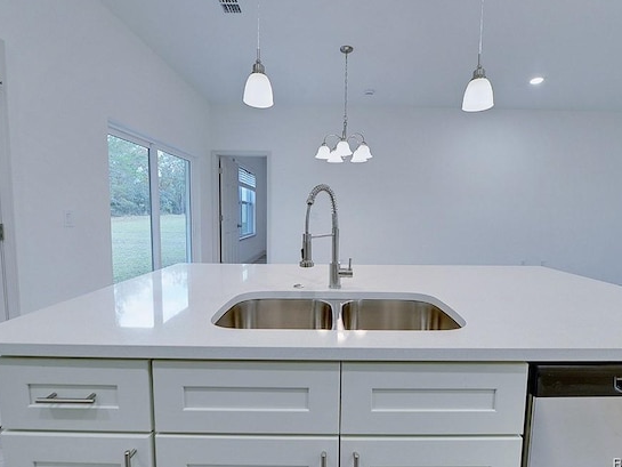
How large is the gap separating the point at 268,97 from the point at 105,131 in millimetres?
1660

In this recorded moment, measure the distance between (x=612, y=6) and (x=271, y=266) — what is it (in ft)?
10.1

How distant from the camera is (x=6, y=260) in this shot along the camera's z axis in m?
1.74

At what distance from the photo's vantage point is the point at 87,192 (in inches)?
88.3

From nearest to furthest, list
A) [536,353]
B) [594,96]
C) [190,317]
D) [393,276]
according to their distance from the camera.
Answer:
[536,353] < [190,317] < [393,276] < [594,96]

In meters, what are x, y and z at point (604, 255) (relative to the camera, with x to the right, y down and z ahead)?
(4.45, 0.33, 4.25)

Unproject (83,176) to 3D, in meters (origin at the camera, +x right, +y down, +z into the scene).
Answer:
(-1.57, -0.40, 2.22)

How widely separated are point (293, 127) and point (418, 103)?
1792 millimetres

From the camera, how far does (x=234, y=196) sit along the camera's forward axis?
5.26 meters

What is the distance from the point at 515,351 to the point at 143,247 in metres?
3.25

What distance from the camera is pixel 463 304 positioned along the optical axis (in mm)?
1014

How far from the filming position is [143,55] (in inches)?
112

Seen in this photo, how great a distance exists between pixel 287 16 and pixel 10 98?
72.2 inches

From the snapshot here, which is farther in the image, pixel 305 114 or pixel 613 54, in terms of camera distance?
pixel 305 114

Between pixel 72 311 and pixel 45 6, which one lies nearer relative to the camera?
pixel 72 311

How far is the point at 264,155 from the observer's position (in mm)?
4518

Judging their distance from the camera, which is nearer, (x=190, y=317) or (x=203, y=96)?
(x=190, y=317)

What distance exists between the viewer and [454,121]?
4270 mm

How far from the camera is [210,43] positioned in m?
2.83

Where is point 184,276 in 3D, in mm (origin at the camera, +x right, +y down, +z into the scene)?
(-599, 208, 1486)

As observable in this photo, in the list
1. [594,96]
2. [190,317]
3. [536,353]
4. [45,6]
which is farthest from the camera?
[594,96]

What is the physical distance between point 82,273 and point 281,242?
2643 mm

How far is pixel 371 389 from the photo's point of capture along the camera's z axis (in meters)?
0.73
